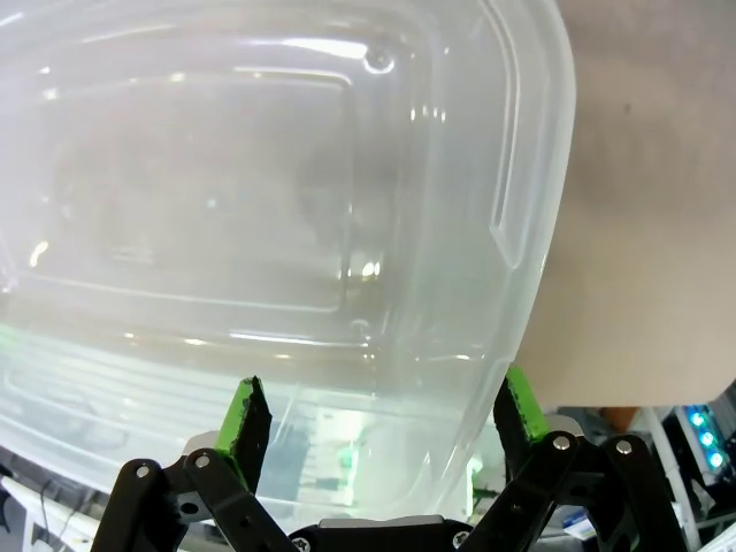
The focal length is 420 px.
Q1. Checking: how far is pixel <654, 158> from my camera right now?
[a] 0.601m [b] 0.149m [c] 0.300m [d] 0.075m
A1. [b]

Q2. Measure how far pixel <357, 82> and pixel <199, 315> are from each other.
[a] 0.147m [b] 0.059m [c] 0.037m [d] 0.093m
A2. [a]

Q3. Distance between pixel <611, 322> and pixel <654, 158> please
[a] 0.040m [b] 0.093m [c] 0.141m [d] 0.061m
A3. [b]

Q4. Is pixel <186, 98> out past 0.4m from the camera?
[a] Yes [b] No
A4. [b]

